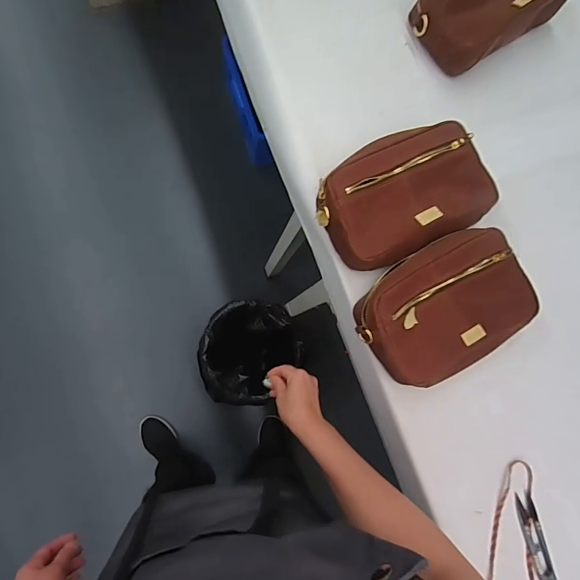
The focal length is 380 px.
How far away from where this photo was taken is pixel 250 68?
0.579 m

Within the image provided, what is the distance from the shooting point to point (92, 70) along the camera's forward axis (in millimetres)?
1647

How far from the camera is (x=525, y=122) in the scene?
101.7 cm

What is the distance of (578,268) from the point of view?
955mm

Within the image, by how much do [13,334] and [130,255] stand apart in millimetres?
666

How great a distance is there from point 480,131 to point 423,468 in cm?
98.4

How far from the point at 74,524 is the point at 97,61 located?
1.995 meters

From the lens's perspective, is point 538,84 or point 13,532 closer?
point 538,84

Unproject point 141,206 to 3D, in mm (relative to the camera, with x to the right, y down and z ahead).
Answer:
(-791, -433, 1910)

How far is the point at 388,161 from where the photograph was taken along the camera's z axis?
469mm

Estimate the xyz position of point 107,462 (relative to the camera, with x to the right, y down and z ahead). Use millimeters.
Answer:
(-895, 839, 1695)

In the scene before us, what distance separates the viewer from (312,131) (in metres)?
0.529

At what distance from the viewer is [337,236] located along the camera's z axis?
47.3 cm

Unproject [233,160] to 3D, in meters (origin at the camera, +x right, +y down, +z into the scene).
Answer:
(-0.311, -0.667, 1.949)

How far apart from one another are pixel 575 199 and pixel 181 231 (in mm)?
1616

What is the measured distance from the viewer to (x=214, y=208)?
200.7 cm

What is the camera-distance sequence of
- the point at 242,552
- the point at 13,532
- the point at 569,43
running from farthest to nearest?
the point at 13,532 > the point at 569,43 > the point at 242,552

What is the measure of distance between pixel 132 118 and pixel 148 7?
0.447 m

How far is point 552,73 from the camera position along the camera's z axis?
95.7 cm

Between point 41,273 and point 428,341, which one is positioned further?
point 41,273

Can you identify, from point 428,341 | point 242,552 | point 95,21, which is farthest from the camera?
point 95,21

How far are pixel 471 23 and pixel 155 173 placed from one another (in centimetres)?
166.6

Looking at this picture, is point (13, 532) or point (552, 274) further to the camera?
point (13, 532)
